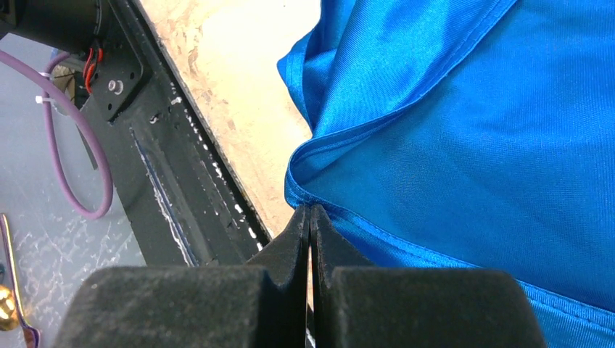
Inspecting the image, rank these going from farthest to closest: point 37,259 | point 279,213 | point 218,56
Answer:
point 37,259, point 218,56, point 279,213

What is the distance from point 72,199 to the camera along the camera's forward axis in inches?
12.62

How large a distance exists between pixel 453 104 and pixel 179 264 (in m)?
0.225

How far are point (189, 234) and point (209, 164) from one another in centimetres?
5.8

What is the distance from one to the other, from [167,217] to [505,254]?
239mm

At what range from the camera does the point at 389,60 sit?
0.502ft

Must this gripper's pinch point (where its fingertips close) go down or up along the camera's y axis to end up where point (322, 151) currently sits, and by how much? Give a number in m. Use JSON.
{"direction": "up", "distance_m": 0.029}

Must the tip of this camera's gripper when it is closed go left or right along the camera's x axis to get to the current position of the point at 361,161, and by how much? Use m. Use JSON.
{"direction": "right", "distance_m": 0.027}

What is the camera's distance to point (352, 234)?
0.517 ft

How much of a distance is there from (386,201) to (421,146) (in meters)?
0.033

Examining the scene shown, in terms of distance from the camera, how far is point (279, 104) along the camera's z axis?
0.216 m

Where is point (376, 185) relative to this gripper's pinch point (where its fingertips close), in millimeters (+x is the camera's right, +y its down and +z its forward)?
(34, -12, 14)

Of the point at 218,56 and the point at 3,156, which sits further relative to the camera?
the point at 3,156

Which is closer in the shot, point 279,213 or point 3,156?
point 279,213

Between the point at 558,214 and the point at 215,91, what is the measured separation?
0.227 metres

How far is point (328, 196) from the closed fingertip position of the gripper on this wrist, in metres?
0.023

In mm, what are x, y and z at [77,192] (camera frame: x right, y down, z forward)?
(-248, 14, 327)

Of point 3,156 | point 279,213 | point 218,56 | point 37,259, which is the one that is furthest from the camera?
point 3,156

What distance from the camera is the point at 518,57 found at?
0.458 ft

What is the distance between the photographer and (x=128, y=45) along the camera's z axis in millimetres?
280

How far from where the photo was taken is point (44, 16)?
0.851ft

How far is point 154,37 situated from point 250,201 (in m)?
0.182

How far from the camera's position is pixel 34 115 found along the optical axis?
0.374 meters

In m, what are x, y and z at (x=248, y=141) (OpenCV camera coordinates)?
(-0.047, -0.027, 0.228)

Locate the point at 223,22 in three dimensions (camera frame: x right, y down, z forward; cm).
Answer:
(-6.9, -12.2, 24.2)

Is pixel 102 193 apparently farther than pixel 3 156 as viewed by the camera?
No

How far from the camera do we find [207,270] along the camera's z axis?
0.034 m
